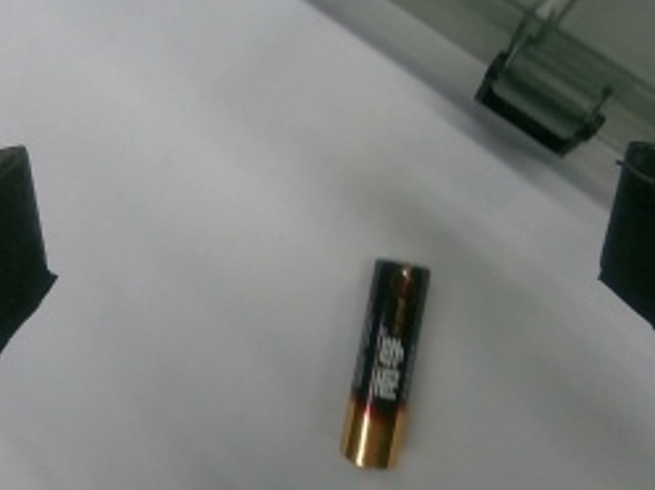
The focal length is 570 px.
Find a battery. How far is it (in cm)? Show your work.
Position in the image: (386, 381)
Edges: (357, 360), (411, 369)
Size in pixels = √((411 - 357)² + (369 - 360)²) = 55 px
Actual size ≈ 1.3 cm
Distance = focal length · actual size / size in pixels = 570 · 1.3 / 55 = 13.5 cm
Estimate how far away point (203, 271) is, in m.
0.158
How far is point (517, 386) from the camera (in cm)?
13.9
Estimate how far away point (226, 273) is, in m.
0.157
